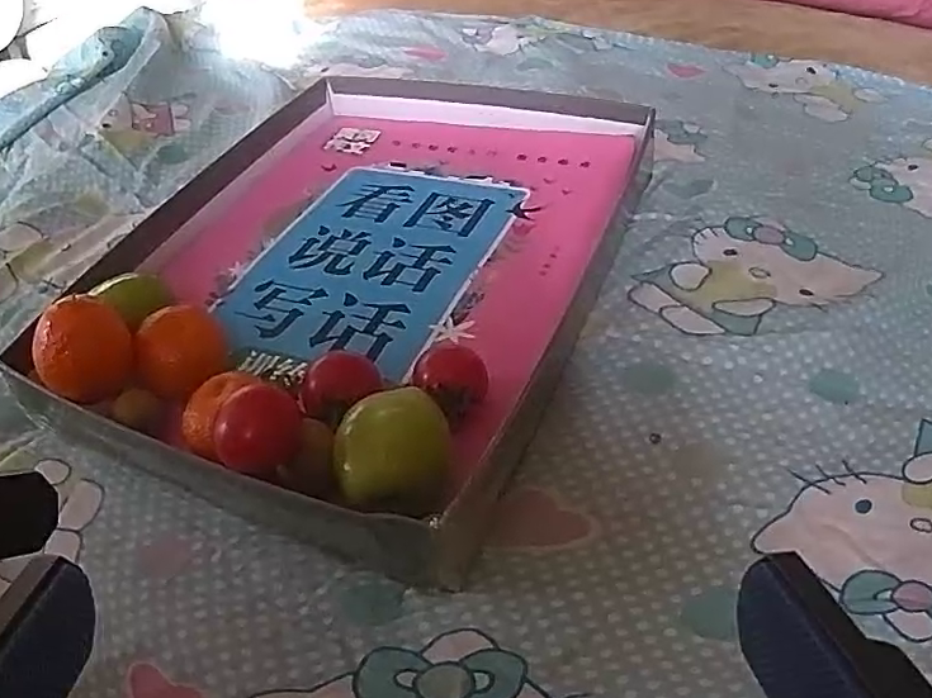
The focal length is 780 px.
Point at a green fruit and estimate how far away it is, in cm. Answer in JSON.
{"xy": [389, 457], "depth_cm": 24.2}
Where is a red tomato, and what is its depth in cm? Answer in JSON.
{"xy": [255, 430], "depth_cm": 24.8}
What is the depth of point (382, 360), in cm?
32.8
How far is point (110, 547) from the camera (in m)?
0.27
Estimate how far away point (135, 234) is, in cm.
38.4
